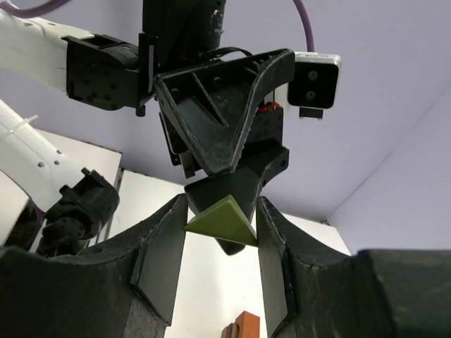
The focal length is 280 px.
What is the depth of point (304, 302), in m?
0.057
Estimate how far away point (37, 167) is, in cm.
35.0
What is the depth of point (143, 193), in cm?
63.4
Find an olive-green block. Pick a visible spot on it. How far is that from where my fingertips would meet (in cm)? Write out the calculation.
Where the fingertips would meet: pixel (220, 202), depth ≈ 14.9 cm
Olive-green block: pixel (220, 222), depth ≈ 13.9 cm
Forward = object depth - fingertip depth = 13.9 - 14.9 = -1.0 cm
Right of the fingertips ≈ 0.0 cm
Down from the fingertips ≈ 0.9 cm
Distance = √(forward² + right² + down²) = √((-1.0)² + 0.0² + 0.9²) = 1.3 cm
